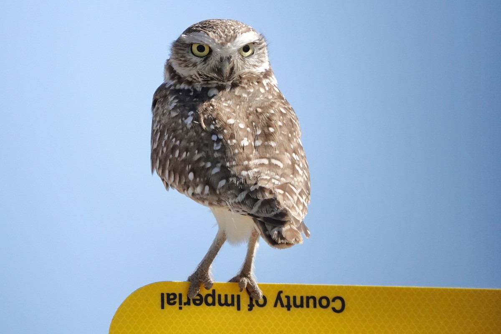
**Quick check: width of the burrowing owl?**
About 12.0cm, judging by the image.

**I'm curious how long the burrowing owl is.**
around 22.3cm

